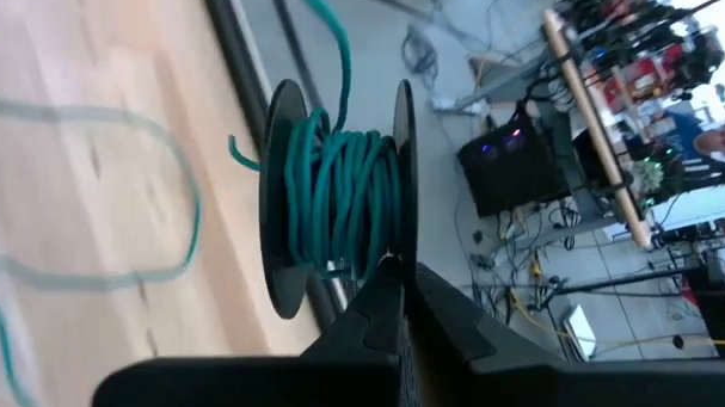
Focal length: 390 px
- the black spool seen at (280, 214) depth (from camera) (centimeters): 11.4
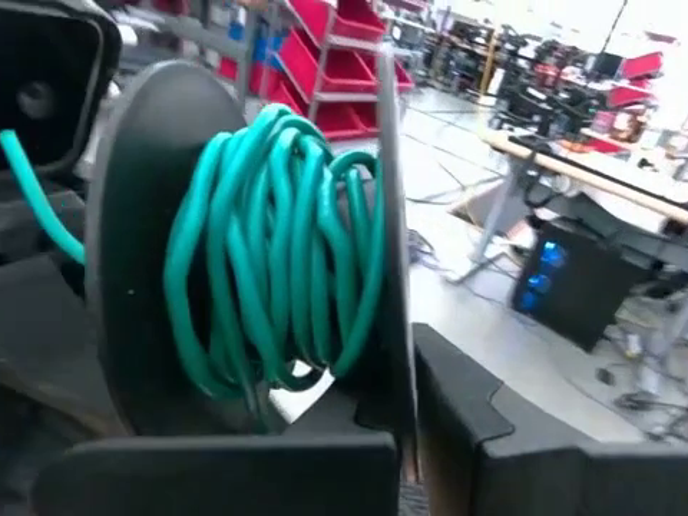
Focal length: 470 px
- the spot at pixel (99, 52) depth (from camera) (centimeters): 12.0
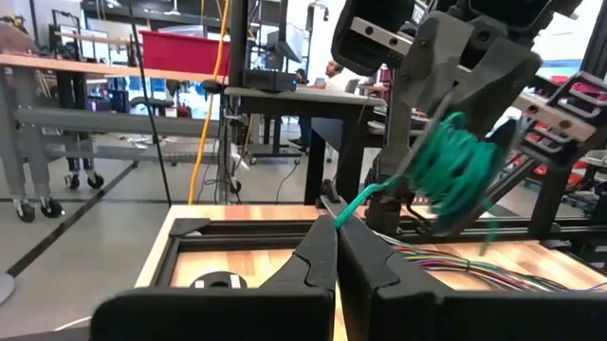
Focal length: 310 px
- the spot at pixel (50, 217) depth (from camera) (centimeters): 200.4
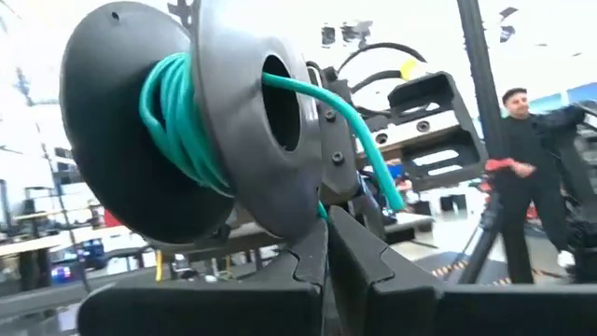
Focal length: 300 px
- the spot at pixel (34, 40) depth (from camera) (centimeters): 311.9
